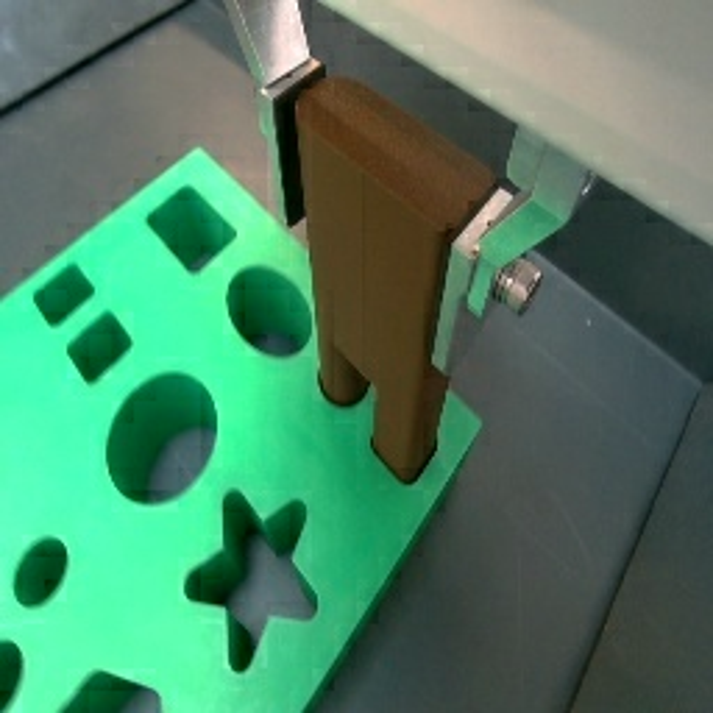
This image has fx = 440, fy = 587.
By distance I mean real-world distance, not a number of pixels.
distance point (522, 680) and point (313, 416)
14.1 centimeters
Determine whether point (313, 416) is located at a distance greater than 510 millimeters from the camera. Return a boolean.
false
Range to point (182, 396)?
23.7 centimeters
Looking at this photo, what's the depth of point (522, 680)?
21.1 centimeters
